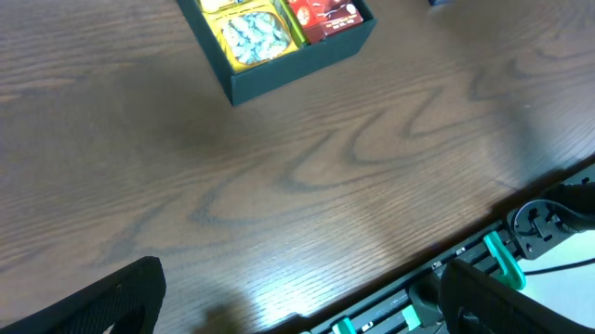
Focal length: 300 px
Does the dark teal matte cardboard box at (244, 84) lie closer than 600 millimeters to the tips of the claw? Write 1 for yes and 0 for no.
1

